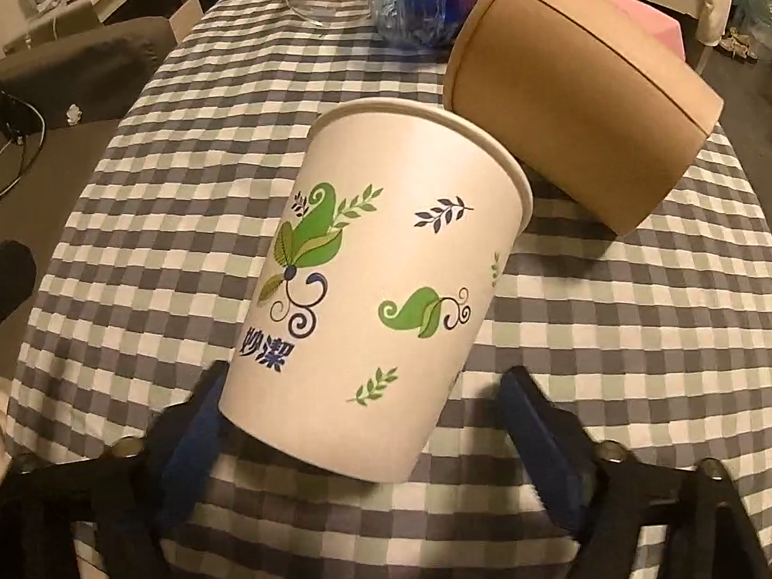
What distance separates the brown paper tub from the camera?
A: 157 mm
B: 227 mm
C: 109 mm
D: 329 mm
C: 109 mm
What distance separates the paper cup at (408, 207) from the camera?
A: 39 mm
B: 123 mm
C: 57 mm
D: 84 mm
D: 84 mm
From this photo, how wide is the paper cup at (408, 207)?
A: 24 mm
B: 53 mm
B: 53 mm
